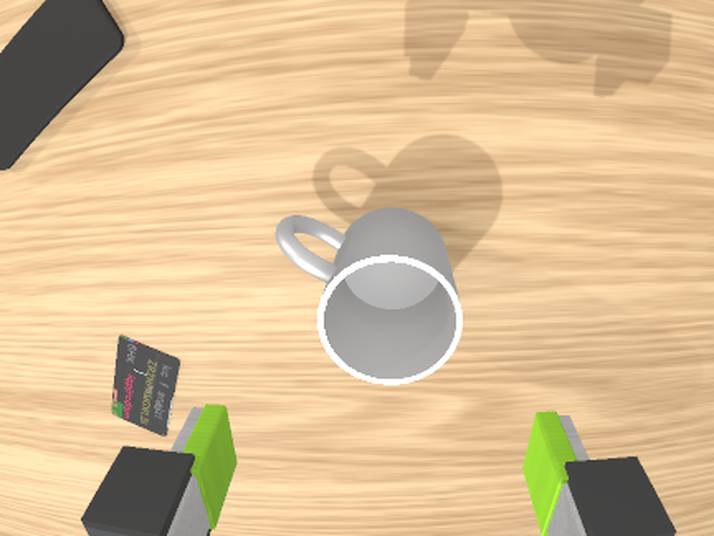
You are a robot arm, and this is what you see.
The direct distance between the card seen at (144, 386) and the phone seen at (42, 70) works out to 25.1 centimeters.
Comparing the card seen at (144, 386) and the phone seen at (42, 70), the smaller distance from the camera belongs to the phone.
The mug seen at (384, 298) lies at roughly 33.0 centimeters from the camera.
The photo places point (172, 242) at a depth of 33.1 centimeters.
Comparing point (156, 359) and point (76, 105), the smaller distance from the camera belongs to point (76, 105).
